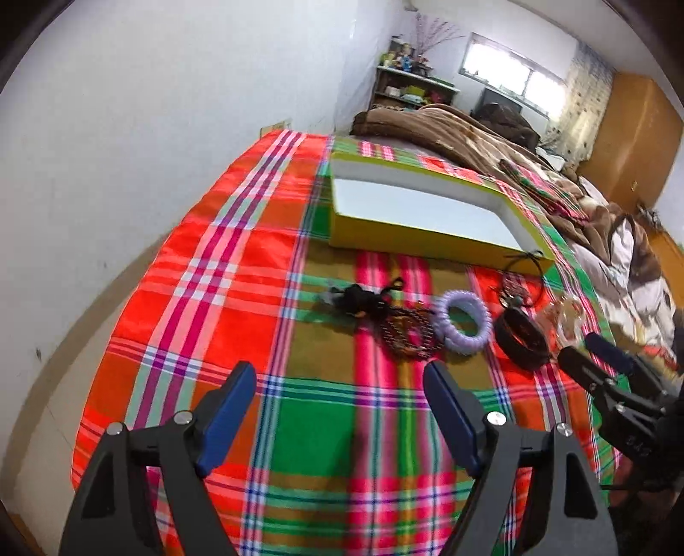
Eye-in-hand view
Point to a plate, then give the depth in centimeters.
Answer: not visible
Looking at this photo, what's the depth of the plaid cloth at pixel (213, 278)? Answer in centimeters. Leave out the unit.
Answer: 18.3
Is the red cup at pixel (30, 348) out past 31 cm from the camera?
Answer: not in view
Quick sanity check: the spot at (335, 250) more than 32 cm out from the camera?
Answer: nope
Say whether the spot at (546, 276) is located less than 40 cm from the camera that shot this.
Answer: yep
